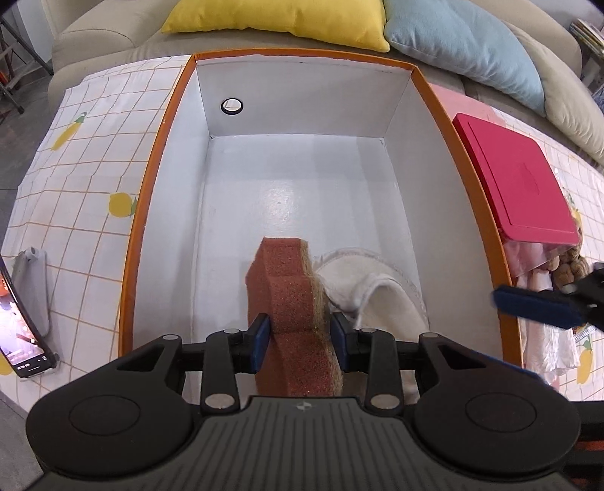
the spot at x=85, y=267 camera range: 22.3 centimeters
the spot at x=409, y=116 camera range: 23.8 centimeters
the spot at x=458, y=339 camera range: 18.2 centimeters
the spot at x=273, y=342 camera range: 14.0 centimeters
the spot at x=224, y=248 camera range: 24.5 centimeters
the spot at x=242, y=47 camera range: 39.6 centimeters
